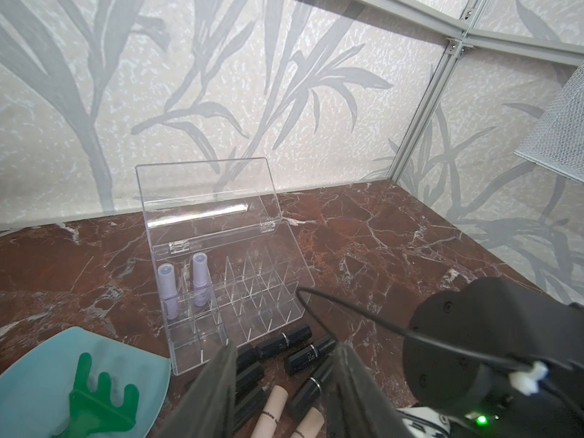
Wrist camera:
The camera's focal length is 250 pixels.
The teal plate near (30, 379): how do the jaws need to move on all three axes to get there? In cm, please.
Along the gripper's own axes, the teal plate near (30, 379) is offset from the fingertips by 24.7 cm left, 15.1 cm down and 8.4 cm forward.
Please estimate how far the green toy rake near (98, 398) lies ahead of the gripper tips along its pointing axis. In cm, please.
The forward distance from the fingertips along the gripper's axis to the green toy rake near (98, 398) is 7.4 cm.
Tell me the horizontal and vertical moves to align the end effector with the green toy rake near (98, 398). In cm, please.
In the wrist camera view, aligning the jaws with the green toy rake near (98, 398) takes a move of 17.7 cm left and 16.2 cm down.
